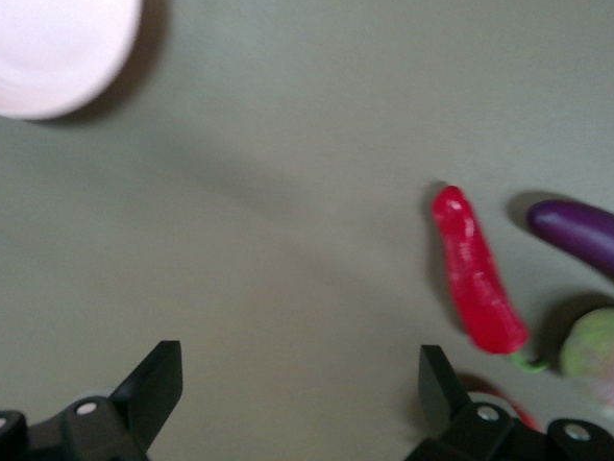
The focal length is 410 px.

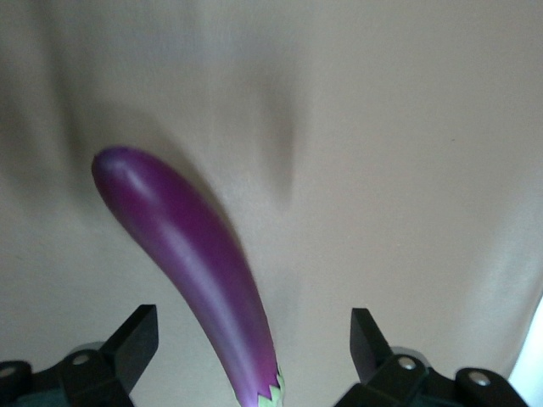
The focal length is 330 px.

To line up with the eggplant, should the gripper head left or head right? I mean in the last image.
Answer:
Left
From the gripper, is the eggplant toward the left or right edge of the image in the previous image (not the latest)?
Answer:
Right
